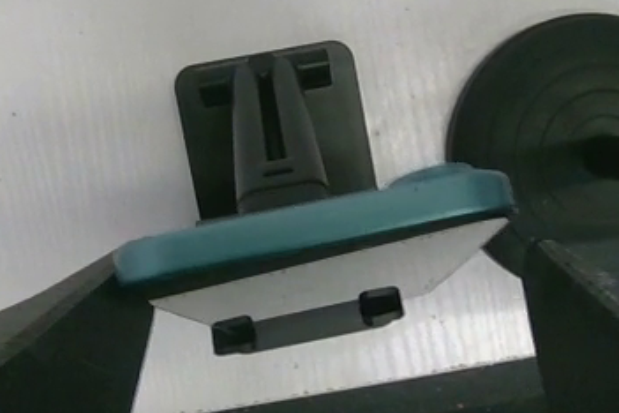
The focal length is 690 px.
### Is the teal-cased phone at pixel (309, 226) at a distance of less than 0.017 m from the tips of the gripper fingers?
Nope.

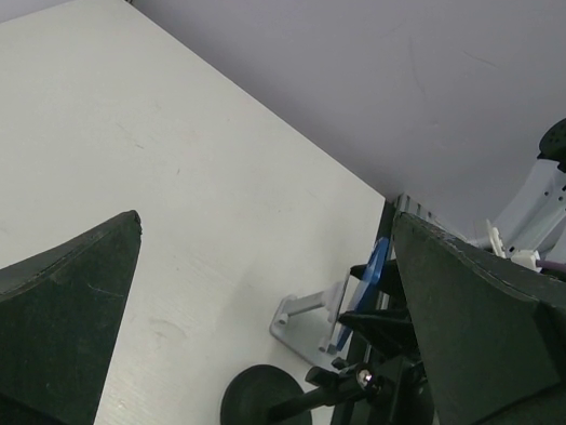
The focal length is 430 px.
### Is the phone at pixel (377, 267) at a distance of less than 0.79 m from the tips of the gripper fingers?
Yep.

